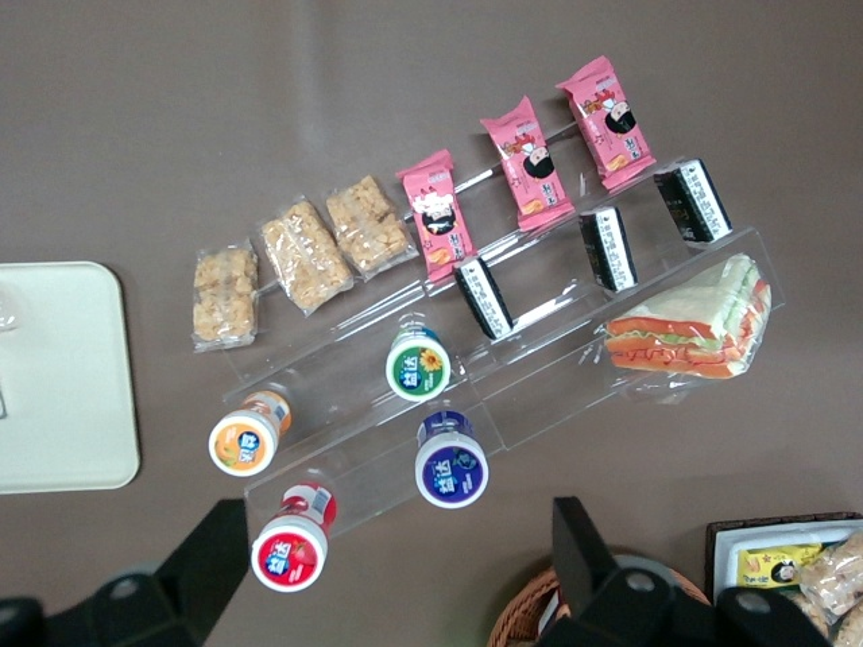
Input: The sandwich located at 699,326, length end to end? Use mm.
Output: close to 129 mm
